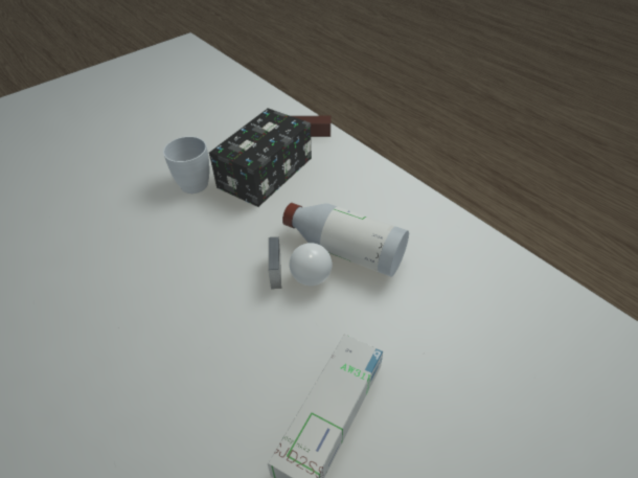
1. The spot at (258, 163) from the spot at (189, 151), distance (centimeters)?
12.5 centimetres
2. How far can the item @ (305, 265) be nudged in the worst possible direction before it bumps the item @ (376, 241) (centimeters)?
0.5 centimetres
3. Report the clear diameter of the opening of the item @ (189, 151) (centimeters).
5.5 centimetres
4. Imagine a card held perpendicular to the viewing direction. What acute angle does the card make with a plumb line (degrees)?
46 deg
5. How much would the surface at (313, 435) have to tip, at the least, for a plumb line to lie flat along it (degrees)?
90 deg
